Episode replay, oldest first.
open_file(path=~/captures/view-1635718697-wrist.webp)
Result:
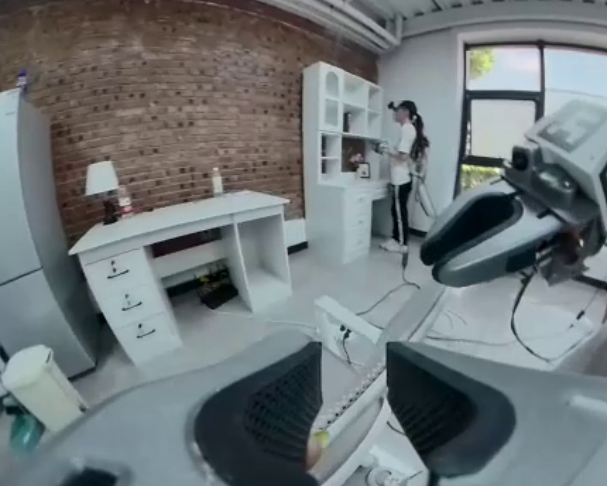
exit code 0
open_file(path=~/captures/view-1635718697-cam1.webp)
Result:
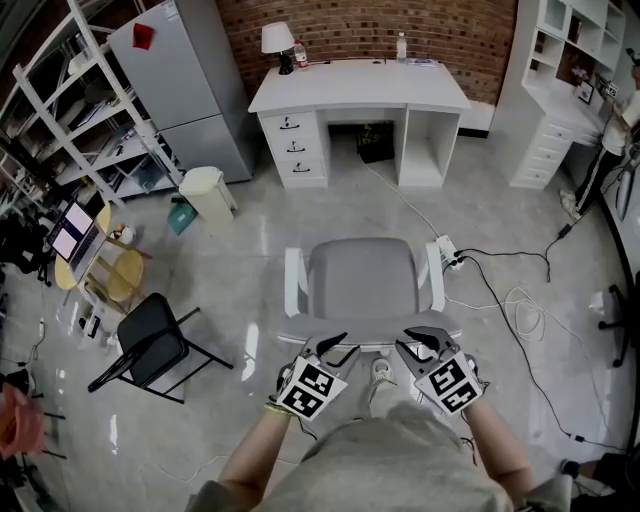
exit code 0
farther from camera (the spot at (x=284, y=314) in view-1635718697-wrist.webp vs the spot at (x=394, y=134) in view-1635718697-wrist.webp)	The spot at (x=394, y=134) in view-1635718697-wrist.webp.
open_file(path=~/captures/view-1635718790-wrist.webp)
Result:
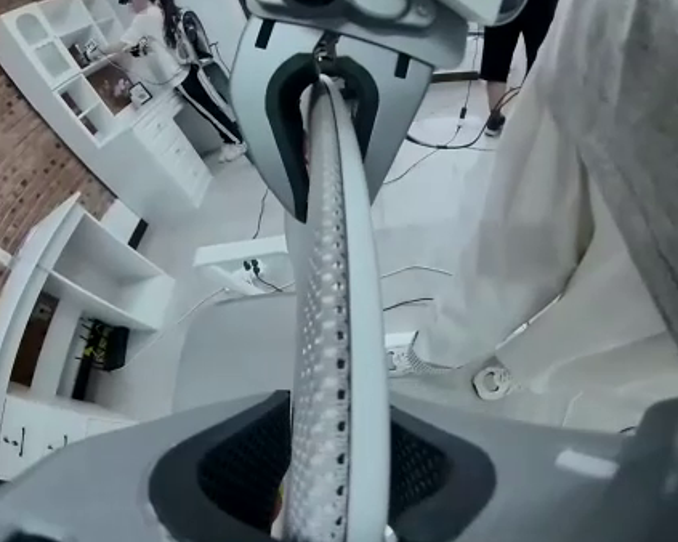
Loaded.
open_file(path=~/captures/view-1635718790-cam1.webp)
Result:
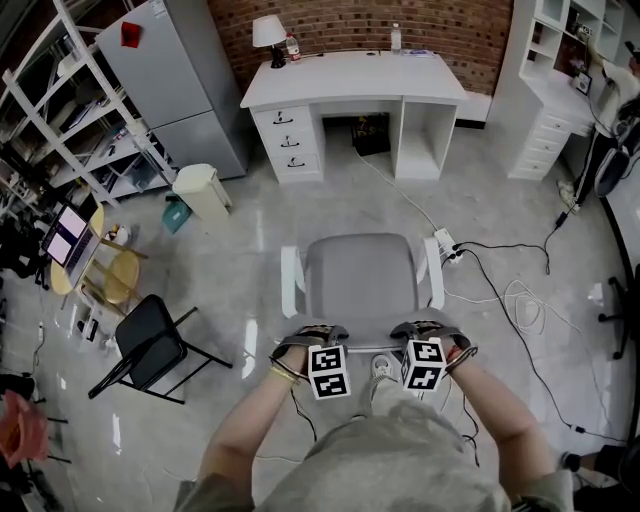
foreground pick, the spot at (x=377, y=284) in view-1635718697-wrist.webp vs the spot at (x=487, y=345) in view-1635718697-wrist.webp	The spot at (x=487, y=345) in view-1635718697-wrist.webp.
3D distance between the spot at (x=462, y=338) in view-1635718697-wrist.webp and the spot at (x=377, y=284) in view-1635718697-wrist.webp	0.79 m.
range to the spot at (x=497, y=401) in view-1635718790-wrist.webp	0.70 m.
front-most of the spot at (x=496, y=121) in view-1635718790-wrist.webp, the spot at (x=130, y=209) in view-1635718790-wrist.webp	The spot at (x=496, y=121) in view-1635718790-wrist.webp.
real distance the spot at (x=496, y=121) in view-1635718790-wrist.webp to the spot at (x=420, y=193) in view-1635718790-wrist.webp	0.82 m.
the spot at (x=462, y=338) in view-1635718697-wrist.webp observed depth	0.96 m.
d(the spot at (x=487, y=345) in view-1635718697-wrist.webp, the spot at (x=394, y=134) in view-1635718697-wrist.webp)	2.55 m.
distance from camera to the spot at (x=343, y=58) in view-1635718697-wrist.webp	2.01 m.
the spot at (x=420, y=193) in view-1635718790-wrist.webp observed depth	1.22 m.
